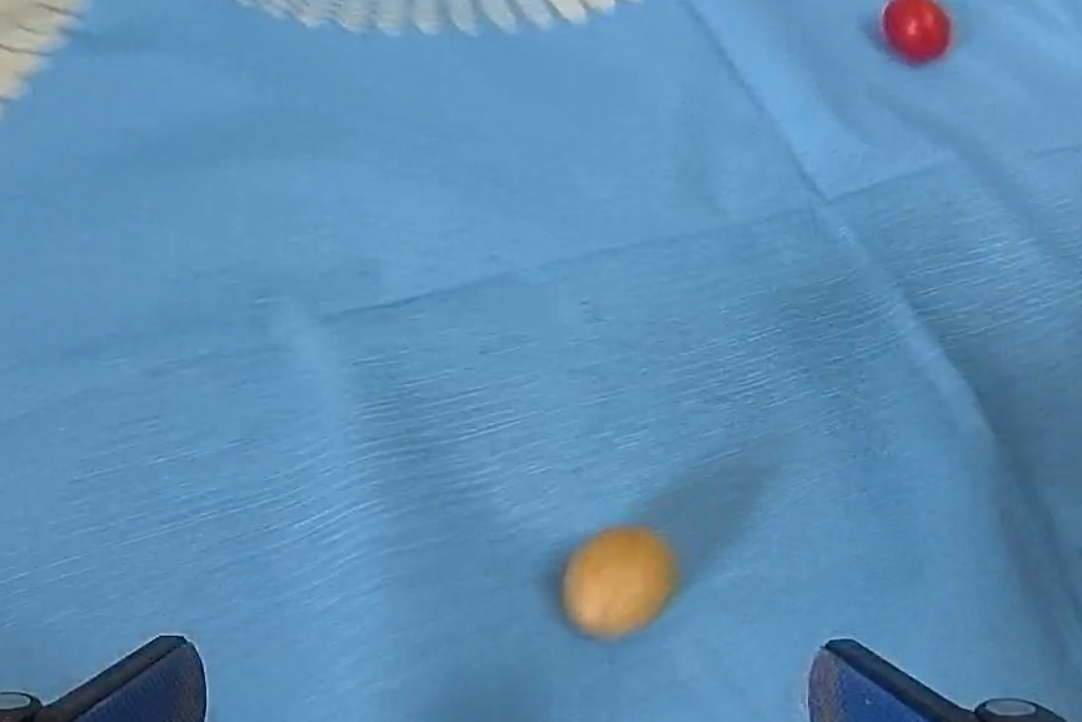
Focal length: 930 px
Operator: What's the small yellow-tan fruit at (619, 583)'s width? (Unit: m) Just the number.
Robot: 0.030
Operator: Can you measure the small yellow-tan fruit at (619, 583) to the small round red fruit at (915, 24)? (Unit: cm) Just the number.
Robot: 26.8
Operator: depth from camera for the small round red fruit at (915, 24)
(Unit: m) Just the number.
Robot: 0.329
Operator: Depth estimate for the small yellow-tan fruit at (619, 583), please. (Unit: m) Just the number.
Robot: 0.213
